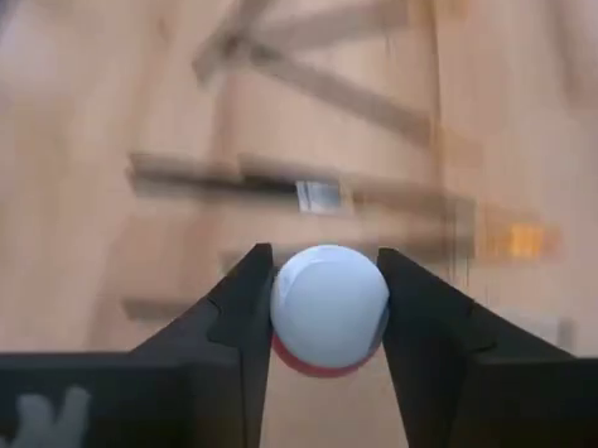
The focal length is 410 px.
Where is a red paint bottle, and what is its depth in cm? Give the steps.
Pixel: (328, 308)
Edge pixels: (329, 245), (329, 376)
Size in the image = 376 - 245 = 131 px
Real size ~ 2.8 cm
Depth = focal length * real size / size in the image = 410 * 2.8 / 131 = 8.8 cm
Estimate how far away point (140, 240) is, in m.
0.235
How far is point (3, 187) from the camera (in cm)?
26.0
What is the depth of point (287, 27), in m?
0.285
